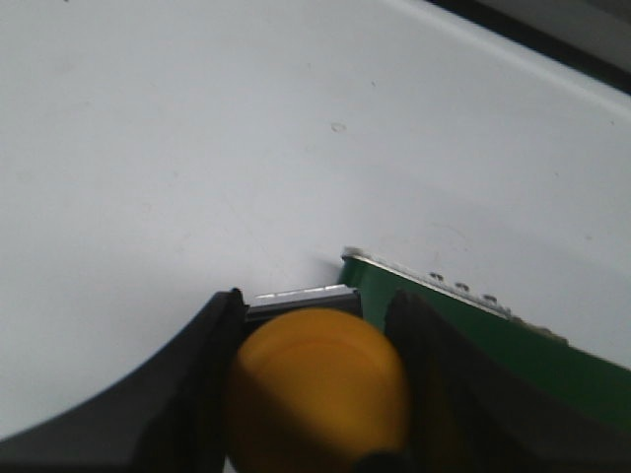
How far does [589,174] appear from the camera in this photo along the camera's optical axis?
0.331 metres

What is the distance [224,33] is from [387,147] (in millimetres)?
129

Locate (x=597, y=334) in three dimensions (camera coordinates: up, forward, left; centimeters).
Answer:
(-7.5, 30.6, -17.7)

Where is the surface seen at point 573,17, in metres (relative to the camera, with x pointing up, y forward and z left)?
(0.128, 0.317, -0.167)

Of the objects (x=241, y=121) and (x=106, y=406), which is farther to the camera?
(x=241, y=121)

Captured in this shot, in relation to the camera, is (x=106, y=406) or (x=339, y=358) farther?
(x=339, y=358)

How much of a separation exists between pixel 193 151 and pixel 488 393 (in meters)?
0.248

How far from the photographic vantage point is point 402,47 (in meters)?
0.332

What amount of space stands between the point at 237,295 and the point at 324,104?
8.27 inches

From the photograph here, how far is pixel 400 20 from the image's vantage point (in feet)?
1.106

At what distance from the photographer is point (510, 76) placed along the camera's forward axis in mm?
340

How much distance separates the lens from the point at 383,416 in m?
0.095

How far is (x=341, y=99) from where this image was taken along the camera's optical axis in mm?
316

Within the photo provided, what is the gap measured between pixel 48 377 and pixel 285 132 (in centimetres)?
18.9

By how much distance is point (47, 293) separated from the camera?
262mm

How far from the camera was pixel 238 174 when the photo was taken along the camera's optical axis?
0.964ft

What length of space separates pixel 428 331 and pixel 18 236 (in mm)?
250

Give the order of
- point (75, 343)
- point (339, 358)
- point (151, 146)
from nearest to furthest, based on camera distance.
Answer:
1. point (339, 358)
2. point (75, 343)
3. point (151, 146)

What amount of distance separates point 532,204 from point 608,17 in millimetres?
124

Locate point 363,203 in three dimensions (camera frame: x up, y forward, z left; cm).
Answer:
(0.7, 30.2, -2.9)

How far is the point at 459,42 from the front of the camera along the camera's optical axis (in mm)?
340

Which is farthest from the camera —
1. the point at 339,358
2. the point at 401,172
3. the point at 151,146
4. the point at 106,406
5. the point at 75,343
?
the point at 401,172
